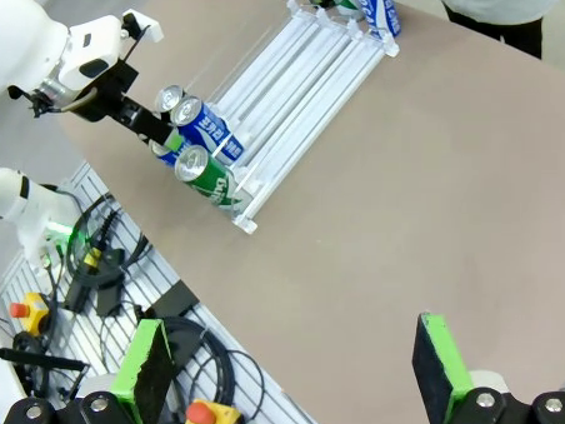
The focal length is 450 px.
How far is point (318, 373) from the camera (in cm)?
54.9
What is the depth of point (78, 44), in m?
0.444
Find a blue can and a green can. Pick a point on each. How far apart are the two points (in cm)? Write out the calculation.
Blue can: at (203, 128), depth ~ 63.5 cm
Green can: at (196, 169), depth ~ 57.3 cm
Offset in the image plane ~ 6.1 cm
Depth offset = 63.5 - 57.3 = 6.2 cm
Total distance = sqrt(offset in the image plane**2 + depth offset**2) = sqrt(6.1**2 + 6.2**2) = 8.7 cm
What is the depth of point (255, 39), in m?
0.845
